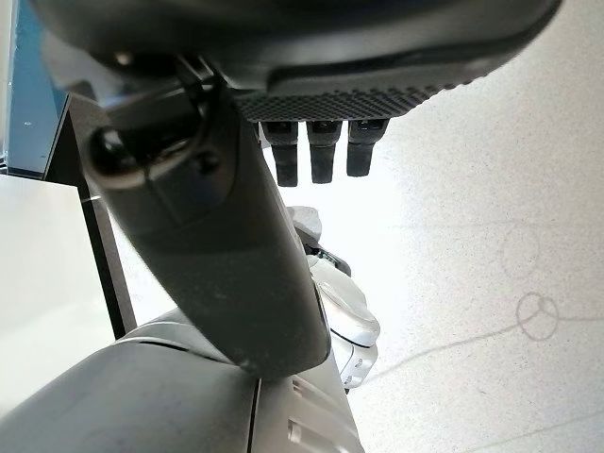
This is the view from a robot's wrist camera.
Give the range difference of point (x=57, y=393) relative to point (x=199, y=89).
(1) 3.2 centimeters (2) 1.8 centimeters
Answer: (1) 3.2 centimeters
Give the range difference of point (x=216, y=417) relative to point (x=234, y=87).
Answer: 2.1 centimeters
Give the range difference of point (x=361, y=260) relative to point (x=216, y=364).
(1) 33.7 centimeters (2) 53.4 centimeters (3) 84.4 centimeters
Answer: (2) 53.4 centimeters
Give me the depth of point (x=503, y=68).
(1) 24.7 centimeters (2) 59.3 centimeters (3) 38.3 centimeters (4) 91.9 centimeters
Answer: (2) 59.3 centimeters
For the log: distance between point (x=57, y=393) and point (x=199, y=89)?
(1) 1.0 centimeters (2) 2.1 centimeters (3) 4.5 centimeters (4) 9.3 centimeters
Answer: (4) 9.3 centimeters
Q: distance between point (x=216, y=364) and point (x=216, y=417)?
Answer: 2.0 centimeters
